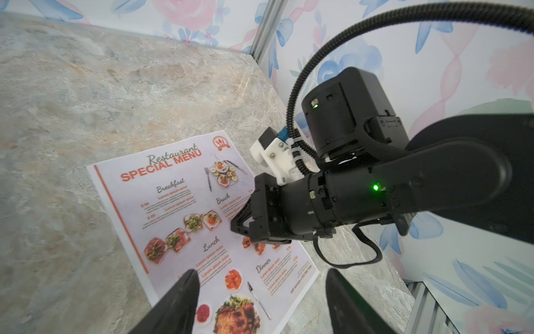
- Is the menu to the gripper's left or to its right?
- Left!
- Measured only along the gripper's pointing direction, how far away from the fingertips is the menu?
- About 16.9 cm.
